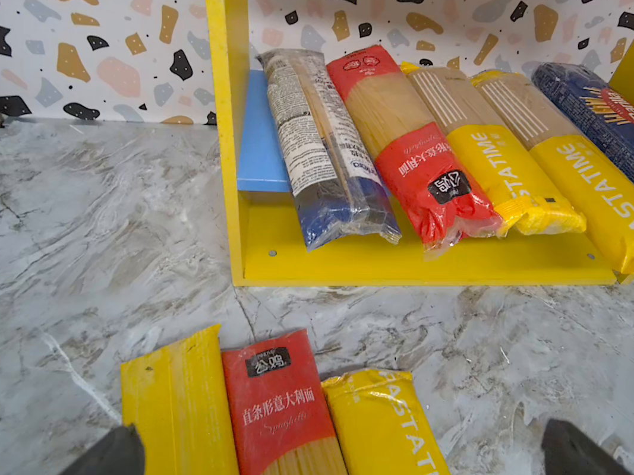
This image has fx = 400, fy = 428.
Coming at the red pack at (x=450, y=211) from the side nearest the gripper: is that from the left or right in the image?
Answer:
Left
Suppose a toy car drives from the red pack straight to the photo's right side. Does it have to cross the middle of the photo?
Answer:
No
